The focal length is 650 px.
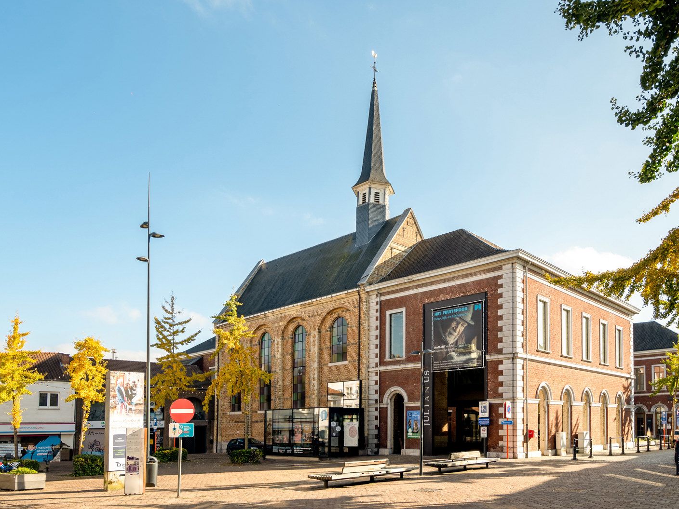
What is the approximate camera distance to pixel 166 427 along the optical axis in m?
43.3

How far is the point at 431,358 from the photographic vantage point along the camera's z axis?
1266 inches

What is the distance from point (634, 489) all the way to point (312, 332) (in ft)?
82.6

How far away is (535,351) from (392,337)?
7.88m

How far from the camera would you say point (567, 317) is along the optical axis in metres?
34.0

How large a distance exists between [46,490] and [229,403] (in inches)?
1109

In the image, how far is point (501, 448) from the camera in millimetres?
28533

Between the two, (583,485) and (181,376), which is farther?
(181,376)

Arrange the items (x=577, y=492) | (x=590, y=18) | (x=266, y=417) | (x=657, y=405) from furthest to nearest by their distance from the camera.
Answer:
1. (x=657, y=405)
2. (x=266, y=417)
3. (x=577, y=492)
4. (x=590, y=18)

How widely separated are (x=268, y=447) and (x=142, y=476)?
706 inches

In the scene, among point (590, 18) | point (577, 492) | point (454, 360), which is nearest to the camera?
point (590, 18)

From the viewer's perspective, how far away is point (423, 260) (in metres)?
35.3

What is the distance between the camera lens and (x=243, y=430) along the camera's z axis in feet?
150

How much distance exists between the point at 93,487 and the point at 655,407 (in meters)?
57.4

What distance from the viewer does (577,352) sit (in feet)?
113

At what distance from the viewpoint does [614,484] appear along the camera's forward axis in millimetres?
18477

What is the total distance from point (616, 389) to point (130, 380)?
29.3 metres

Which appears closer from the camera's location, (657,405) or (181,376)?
(181,376)

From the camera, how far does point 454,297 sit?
105ft

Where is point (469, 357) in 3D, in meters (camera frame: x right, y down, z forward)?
(6.15, 4.85, 30.61)

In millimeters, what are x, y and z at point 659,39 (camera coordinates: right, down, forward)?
(5974, -4010, 12030)

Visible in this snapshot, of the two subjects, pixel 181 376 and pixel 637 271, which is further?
pixel 181 376

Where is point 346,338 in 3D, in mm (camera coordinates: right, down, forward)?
(445, 4888, 37985)
